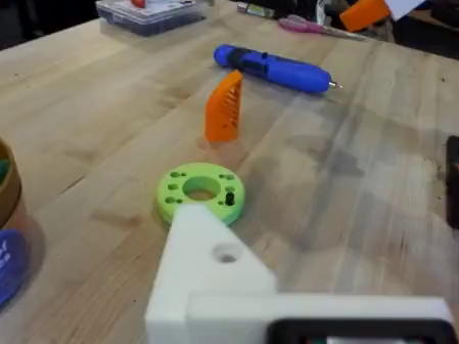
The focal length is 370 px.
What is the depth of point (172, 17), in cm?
75.7
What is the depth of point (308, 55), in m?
0.767
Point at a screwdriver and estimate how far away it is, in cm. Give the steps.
Pixel: (300, 76)
Opposite edges: (213, 54), (340, 86)
Size in pixels = sqrt((340 - 213)^2 + (86 - 54)^2) = 131 px
Actual size: about 22.6 cm
Depth = focal length * actual size / size in pixels = 370 * 22.6 / 131 = 63.8 cm
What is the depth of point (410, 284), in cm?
34.6
